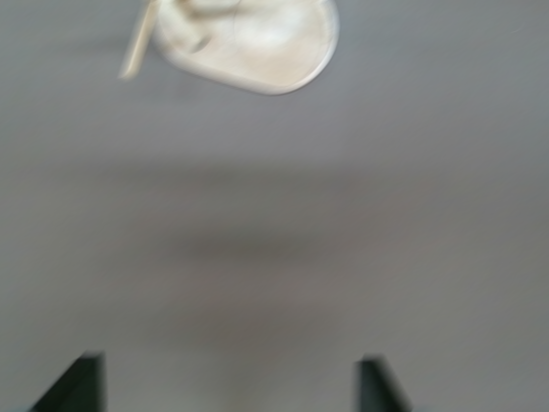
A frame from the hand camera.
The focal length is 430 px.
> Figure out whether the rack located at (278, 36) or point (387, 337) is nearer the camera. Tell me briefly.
The rack located at (278, 36), I think.
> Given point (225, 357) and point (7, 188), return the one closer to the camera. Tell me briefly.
Point (7, 188).
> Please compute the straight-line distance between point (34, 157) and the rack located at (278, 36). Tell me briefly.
Best guess: 34.3 cm.
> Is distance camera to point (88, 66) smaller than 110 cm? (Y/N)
Y
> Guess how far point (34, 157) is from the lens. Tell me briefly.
54.1 cm.
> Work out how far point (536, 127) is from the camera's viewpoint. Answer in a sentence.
The depth is 56.3 cm.
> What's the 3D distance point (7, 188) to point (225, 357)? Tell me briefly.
approx 37.9 cm
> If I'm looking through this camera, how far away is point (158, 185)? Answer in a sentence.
It's about 56.0 cm away.
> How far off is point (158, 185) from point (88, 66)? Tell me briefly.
16.6 cm or so.
